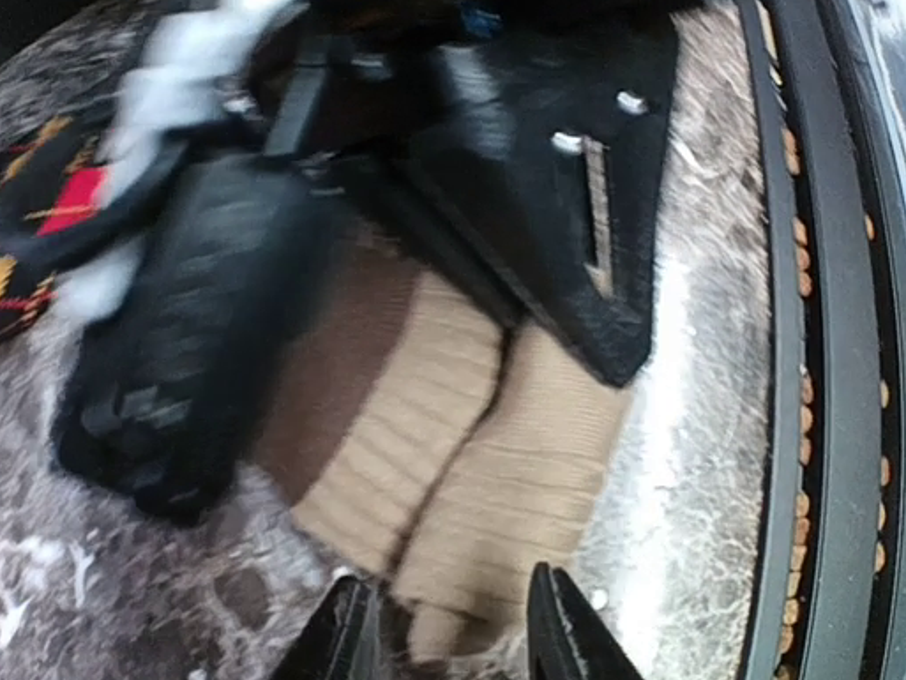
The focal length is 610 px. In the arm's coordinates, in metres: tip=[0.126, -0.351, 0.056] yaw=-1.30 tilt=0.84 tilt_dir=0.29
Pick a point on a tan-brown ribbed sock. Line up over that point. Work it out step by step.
Tan-brown ribbed sock: pixel (511, 504)
Where the gripper would land: (455, 583)
Offset right in the picture ~ 0.013 m
Offset up in the picture ~ 0.017 m
Picture right, in the arm's axes = (cos(yaw), sin(yaw)) = (cos(-1.30), sin(-1.30)) = (0.267, -0.964)
Picture up, in the arm's axes = (-sin(yaw), cos(yaw)) = (0.964, 0.267)
Move = offset right * picture right + offset up * picture up = 0.013 * (0.267, -0.964) + 0.017 * (0.964, 0.267) = (0.020, -0.008) m
Goal = tip + move = (0.126, -0.351) + (0.020, -0.008) = (0.146, -0.359) m
Distance to move = sqrt(0.020**2 + (-0.008)**2) = 0.022 m
Lined up to begin with (within 0.02 m)? 0.022 >= 0.02, so no
